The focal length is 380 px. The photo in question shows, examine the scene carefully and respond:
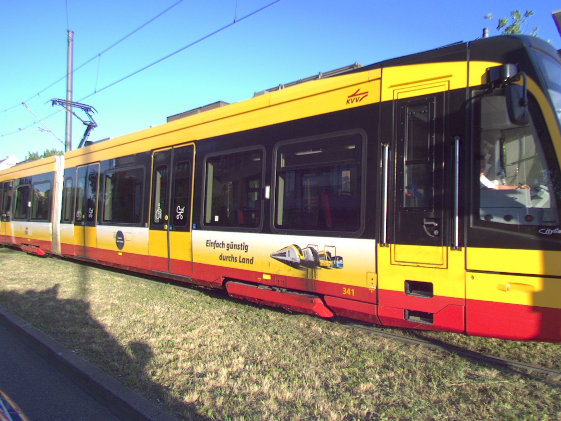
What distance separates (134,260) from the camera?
26.9 ft

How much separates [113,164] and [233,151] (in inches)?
175

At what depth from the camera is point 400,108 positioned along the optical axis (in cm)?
419

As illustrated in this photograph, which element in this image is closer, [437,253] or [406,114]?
[437,253]

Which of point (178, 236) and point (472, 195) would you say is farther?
point (178, 236)

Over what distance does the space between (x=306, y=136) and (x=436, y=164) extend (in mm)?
1792

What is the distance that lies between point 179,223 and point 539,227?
546 centimetres

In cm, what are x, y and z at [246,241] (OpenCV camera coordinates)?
(-50, 45, 572)

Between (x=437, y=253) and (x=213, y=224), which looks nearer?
(x=437, y=253)

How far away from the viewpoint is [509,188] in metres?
3.95

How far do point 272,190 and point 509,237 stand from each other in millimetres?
2933

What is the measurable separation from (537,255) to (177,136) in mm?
6025

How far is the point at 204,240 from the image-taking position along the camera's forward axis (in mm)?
6437

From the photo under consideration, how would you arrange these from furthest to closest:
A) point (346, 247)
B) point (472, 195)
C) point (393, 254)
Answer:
point (346, 247) → point (393, 254) → point (472, 195)

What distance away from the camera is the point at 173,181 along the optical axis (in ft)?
23.9

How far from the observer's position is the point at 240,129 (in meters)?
5.89

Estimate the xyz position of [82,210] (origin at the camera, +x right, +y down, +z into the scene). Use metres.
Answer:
(-5.44, -0.01, 10.72)

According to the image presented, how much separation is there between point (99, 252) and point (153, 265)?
253 centimetres

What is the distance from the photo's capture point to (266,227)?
17.7 ft

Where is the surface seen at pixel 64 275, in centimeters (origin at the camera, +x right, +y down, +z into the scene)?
(-485, 141, 882)

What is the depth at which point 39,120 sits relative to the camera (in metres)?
20.3

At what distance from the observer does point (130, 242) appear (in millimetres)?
8321

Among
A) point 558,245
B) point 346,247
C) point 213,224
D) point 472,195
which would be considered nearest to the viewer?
point 558,245
